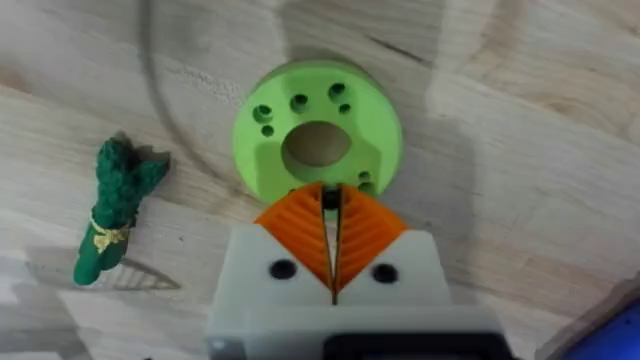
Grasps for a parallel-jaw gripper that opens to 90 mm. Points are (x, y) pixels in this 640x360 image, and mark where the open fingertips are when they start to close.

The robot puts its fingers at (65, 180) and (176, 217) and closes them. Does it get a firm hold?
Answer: Yes

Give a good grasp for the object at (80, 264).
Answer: [[80, 192], [153, 224]]

